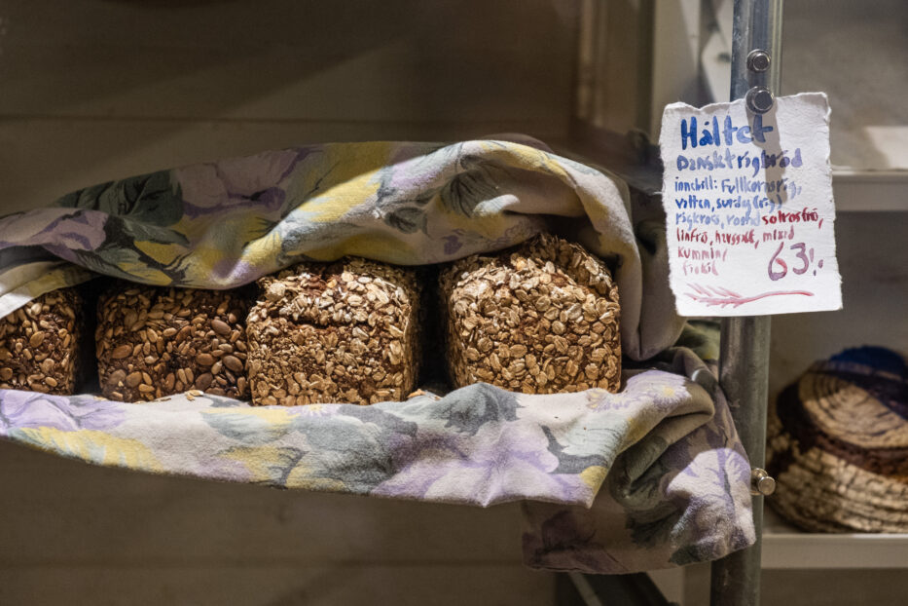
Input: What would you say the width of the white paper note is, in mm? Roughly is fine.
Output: 103 mm
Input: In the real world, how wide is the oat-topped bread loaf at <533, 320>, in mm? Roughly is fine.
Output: 112 mm
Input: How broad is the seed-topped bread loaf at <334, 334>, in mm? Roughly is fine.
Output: 109 mm
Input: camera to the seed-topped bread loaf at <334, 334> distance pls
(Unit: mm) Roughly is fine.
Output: 645 mm
